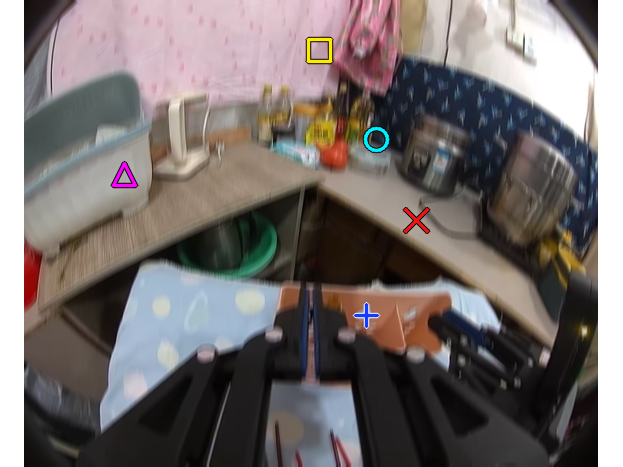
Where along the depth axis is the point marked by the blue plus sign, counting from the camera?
23 cm
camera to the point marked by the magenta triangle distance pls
31 cm
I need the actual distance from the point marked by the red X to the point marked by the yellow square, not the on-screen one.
87 cm
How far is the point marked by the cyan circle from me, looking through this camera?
111 cm
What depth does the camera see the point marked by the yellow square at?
76 cm
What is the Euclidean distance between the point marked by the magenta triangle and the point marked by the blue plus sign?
48 cm
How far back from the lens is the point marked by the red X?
56 cm
